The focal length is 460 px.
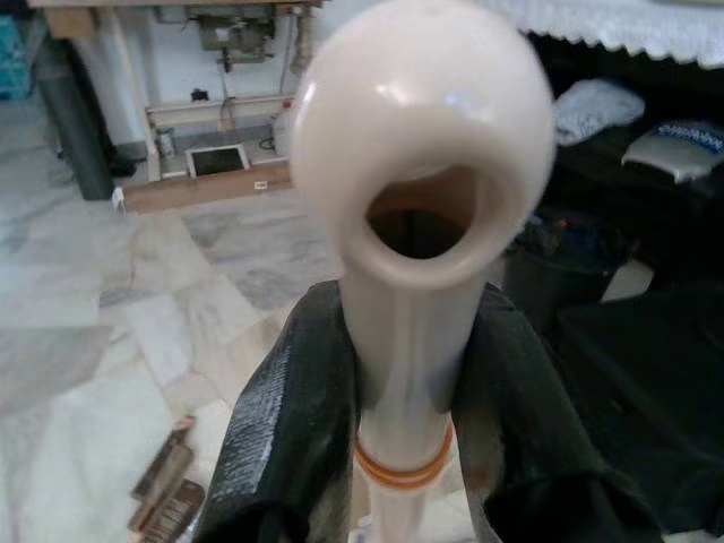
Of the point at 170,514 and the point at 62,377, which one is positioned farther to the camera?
the point at 62,377

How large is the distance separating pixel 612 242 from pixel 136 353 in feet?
3.98

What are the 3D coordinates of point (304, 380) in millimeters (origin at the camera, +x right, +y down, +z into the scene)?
(-9, 16, 67)

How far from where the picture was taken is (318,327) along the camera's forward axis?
0.07 m

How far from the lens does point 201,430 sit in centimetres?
99.1

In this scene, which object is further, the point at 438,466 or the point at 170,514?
the point at 170,514

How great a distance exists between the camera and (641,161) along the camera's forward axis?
1.00 m

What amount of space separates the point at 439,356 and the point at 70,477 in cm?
109.1

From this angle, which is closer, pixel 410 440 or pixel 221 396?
pixel 410 440

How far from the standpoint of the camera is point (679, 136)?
3.370 feet

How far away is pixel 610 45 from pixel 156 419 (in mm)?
1377

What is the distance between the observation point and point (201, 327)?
4.105ft

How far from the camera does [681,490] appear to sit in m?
0.79

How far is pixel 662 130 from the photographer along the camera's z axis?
1058 mm

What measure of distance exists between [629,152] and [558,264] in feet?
0.99

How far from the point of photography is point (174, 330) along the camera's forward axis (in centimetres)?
123.8

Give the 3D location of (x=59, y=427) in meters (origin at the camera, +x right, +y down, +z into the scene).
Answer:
(-0.663, 0.334, 0.993)
